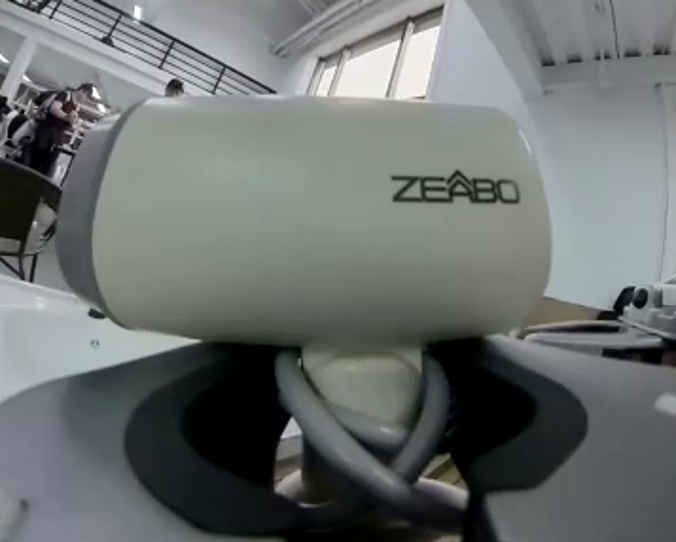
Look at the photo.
(1) Is the distance from the camera to the cream hair dryer at <311, 213> smaller than the distance from the camera to the spot at <567, 103>? (yes/no)
Solution: yes
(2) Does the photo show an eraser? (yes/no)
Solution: no
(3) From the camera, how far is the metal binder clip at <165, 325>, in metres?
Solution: not found
(4) How do the spot at <519, 65> and the spot at <338, 345> compare, which is closer to the camera?
Solution: spot at <338, 345>
